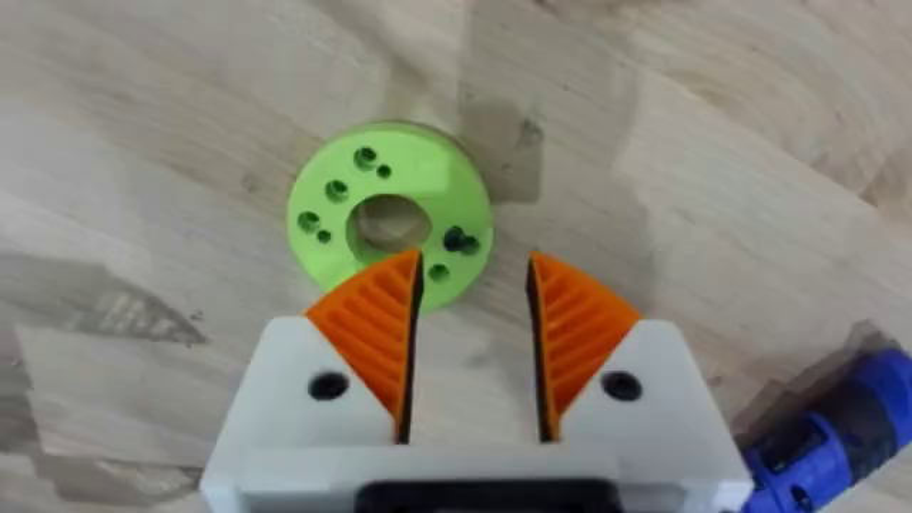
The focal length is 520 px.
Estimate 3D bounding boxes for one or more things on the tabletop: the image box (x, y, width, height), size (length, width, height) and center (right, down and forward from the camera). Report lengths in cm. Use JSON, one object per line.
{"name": "green plastic ring", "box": [286, 123, 207, 188], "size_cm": [8.5, 7.7, 2.2], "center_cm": [-2.7, -2.0, 22.7]}

